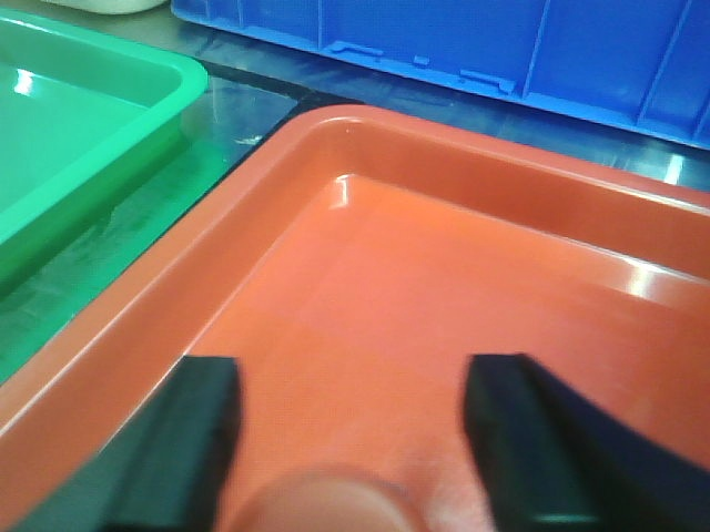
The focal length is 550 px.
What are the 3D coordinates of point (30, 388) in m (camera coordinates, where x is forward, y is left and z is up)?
(0.166, 0.098, -0.042)

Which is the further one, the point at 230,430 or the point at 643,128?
the point at 643,128

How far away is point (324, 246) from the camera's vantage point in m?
0.249

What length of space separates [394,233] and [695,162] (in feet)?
0.561

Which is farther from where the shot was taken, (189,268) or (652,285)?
(652,285)

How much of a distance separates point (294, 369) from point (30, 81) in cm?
27.9

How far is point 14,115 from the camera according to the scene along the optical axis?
0.324 metres

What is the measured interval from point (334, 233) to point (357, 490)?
12.0 centimetres

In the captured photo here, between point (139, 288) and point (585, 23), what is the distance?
0.254 meters

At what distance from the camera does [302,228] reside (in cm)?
25.6

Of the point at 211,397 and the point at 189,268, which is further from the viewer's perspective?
the point at 189,268

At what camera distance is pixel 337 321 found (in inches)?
8.65

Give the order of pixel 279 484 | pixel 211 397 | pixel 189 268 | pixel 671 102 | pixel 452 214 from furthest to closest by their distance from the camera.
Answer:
1. pixel 671 102
2. pixel 452 214
3. pixel 189 268
4. pixel 279 484
5. pixel 211 397

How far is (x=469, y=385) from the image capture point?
107 mm

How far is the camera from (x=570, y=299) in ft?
0.748

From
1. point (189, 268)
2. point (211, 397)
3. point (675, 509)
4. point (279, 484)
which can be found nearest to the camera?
point (675, 509)

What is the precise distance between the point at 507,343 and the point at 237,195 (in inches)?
4.92

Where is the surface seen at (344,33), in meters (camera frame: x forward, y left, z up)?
(0.360, 0.007, 0.141)

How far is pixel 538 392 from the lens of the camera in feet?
0.332

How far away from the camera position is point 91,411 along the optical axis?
0.181 meters

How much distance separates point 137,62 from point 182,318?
18.2 cm

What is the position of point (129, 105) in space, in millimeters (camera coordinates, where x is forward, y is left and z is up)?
(330, 135, 86)

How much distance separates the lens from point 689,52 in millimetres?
273
